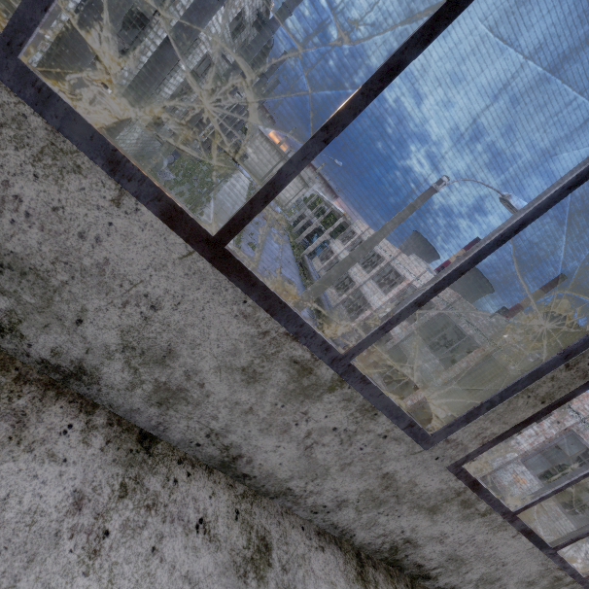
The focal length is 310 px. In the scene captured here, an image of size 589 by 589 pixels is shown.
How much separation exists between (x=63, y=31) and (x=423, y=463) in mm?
8561

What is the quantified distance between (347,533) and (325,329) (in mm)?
22692

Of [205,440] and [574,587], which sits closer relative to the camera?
[205,440]

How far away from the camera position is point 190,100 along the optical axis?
1903cm

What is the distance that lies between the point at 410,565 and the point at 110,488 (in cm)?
214

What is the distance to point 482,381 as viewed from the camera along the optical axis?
148 feet

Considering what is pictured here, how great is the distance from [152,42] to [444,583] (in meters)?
14.4

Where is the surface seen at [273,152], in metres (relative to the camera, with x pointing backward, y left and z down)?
(-69.10, 4.68, -31.79)

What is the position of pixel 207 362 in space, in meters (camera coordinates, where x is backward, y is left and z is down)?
(-1.27, 0.36, 0.28)

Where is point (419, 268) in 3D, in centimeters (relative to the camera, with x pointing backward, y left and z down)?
(-2441, -976, -202)

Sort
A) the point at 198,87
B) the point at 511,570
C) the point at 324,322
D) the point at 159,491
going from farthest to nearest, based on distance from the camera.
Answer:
the point at 324,322 > the point at 198,87 > the point at 511,570 > the point at 159,491

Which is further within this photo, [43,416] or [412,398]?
[412,398]

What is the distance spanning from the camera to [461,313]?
1878cm

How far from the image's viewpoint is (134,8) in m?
9.86

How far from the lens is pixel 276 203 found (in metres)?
69.0

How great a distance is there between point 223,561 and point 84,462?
0.69m

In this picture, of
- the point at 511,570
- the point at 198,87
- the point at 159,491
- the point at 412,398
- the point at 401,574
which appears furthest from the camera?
the point at 198,87

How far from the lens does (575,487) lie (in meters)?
35.3

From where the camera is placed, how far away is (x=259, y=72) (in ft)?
96.3

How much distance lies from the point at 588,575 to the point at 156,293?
394cm

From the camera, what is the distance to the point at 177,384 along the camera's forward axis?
1301 mm

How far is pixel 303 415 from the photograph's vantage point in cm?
145

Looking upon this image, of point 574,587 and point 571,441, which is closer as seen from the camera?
point 574,587
